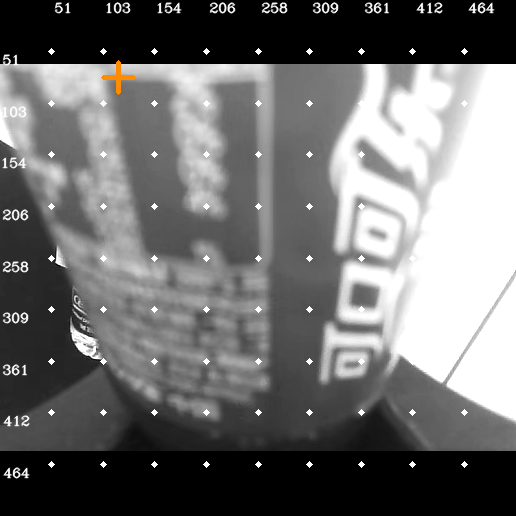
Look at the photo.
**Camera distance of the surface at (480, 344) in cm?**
33.5

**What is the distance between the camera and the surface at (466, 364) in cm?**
33.1

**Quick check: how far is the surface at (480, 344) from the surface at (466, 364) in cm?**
2.1

